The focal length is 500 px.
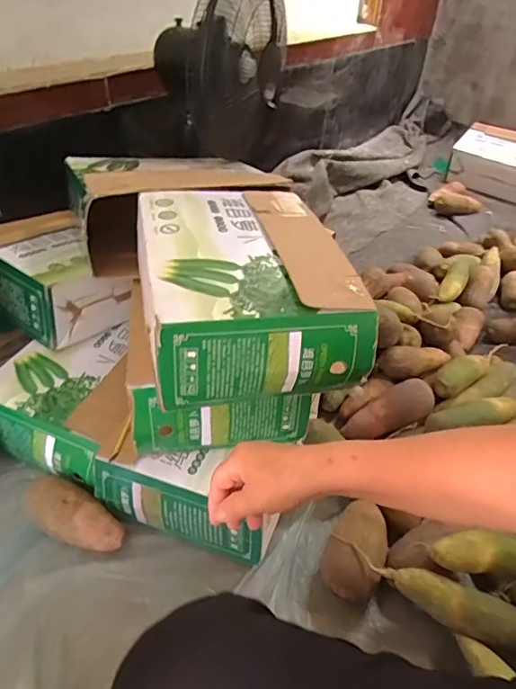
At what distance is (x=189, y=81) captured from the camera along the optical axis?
89.1 cm

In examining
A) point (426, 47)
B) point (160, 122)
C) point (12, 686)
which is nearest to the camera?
point (12, 686)

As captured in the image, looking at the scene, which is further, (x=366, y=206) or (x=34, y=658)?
(x=366, y=206)

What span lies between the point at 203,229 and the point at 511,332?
0.893m

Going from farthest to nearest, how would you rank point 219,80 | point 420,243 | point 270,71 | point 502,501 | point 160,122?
1. point 420,243
2. point 160,122
3. point 270,71
4. point 219,80
5. point 502,501

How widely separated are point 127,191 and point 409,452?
1.980 feet

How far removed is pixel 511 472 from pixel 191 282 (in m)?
0.389

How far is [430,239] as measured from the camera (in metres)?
1.631

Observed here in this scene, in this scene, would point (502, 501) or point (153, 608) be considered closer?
point (502, 501)

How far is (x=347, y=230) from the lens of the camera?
1722 millimetres

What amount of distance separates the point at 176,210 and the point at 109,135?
1.601 feet

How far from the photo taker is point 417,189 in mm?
2023

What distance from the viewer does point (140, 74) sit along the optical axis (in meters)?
1.087

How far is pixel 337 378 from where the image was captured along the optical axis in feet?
2.065

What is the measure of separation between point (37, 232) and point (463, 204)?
1.459 meters

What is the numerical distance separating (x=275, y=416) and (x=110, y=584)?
1.137 ft

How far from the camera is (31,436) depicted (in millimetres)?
808

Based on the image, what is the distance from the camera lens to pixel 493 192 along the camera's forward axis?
76.81 inches

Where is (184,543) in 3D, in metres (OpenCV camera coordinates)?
(-0.118, 0.321, 0.806)

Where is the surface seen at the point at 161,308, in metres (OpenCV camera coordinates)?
(-0.106, -0.039, 0.549)

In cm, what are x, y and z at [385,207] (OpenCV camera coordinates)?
(45.8, -49.3, 180.0)

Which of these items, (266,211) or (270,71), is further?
(270,71)

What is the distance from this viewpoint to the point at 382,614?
0.726 meters
